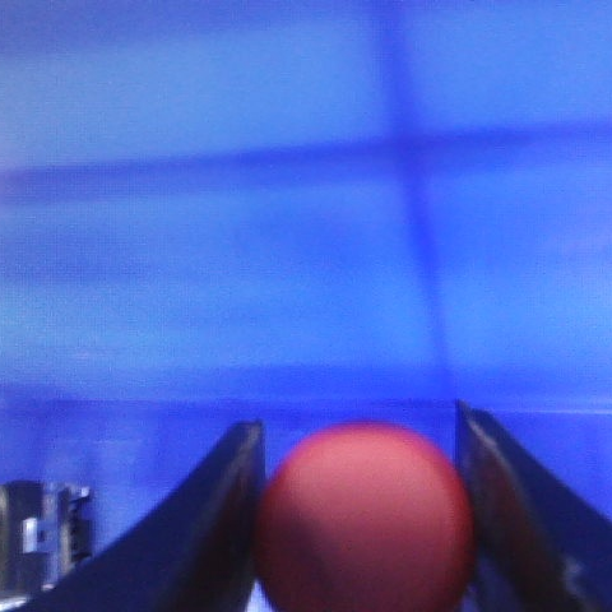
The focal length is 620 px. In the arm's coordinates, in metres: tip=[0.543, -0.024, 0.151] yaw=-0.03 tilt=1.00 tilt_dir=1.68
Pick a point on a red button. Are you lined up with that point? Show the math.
Red button: pixel (366, 517)
Going straight down, the gripper lands at: (360, 462)
Offset right in the image ~ 0.003 m
Offset up in the image ~ -0.015 m
Image right, in the arm's axes = (cos(yaw), sin(yaw)) = (cos(-0.03), sin(-0.03)) = (1.000, -0.030)
Image up, in the arm's axes = (-sin(yaw), cos(yaw)) = (0.030, 1.000)
Move = offset right * image right + offset up * image up = 0.003 * (1.000, -0.030) + (-0.015) * (0.030, 1.000) = (0.003, -0.015) m
Target = tip + move = (0.543, -0.024) + (0.003, -0.015) = (0.546, -0.039) m
Length of the move = sqrt(0.003**2 + (-0.015)**2) = 0.015 m
Lined up (within 0.02 m)? 0.015 < 0.02, so yes
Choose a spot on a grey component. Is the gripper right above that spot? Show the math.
Grey component: pixel (7, 534)
Going straight down, the gripper lands at: (360, 462)
Offset right in the image ~ -0.090 m
Offset up in the image ~ -0.001 m
Image right, in the arm's axes = (cos(yaw), sin(yaw)) = (cos(-0.03), sin(-0.03)) = (1.000, -0.030)
Image up, in the arm's axes = (-sin(yaw), cos(yaw)) = (0.030, 1.000)
Move = offset right * image right + offset up * image up = -0.090 * (1.000, -0.030) + (-0.001) * (0.030, 1.000) = (-0.090, 0.002) m
Target = tip + move = (0.543, -0.024) + (-0.090, 0.002) = (0.453, -0.022) m
Length of the move = sqrt((-0.090)**2 + 0.002**2) = 0.090 m
Lined up (within 0.02 m)? 0.090 >= 0.02, so no
